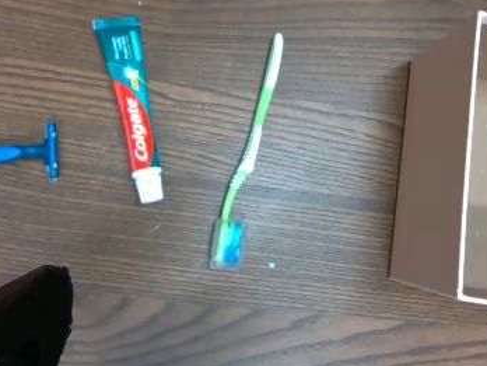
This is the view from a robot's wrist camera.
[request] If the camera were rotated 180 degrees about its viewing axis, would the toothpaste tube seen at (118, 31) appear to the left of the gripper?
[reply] no
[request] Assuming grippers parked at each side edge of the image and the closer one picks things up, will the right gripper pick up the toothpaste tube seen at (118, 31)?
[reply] no
